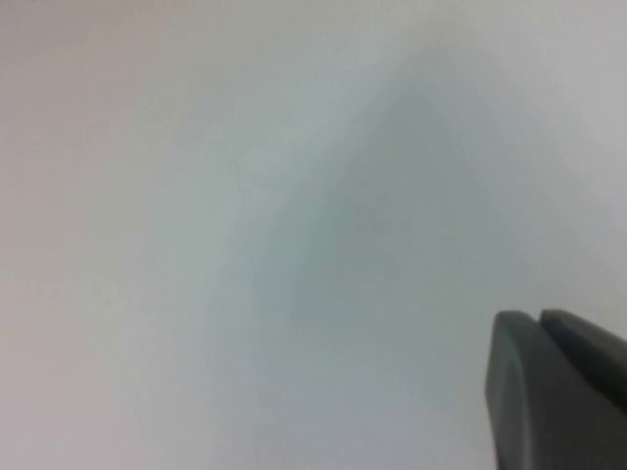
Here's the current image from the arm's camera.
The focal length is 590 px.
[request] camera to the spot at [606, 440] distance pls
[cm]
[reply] Looks like 6.0 cm.
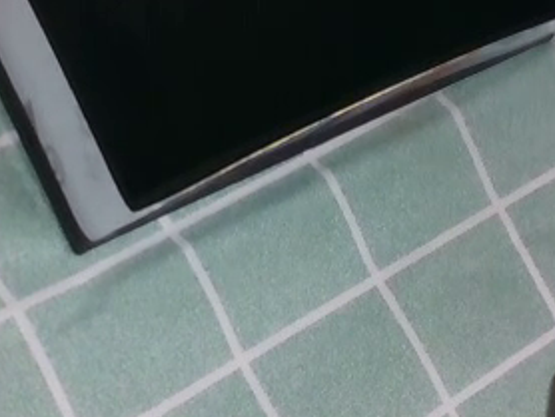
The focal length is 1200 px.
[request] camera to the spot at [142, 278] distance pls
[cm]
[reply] Looks like 30.2 cm.
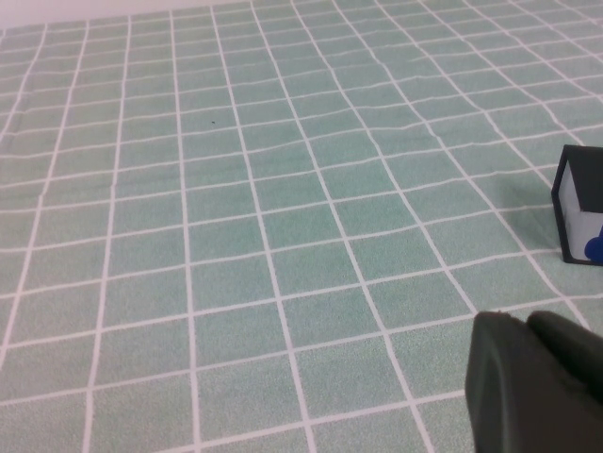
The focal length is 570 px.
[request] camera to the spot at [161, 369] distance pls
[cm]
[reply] Looks like 28.3 cm.
